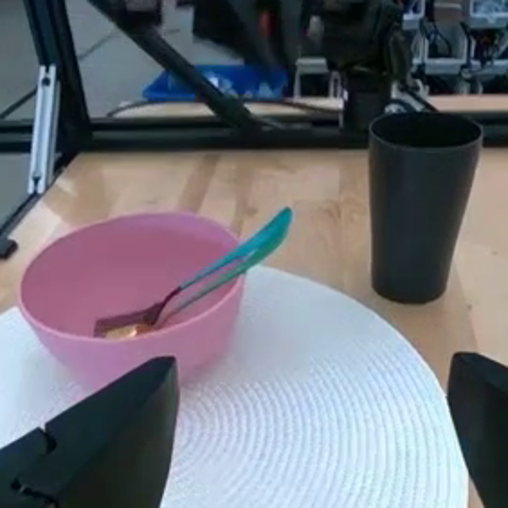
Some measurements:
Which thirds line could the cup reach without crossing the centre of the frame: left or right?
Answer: Right.
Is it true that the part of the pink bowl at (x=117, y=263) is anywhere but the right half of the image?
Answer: Yes.
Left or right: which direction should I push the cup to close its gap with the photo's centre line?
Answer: Left.
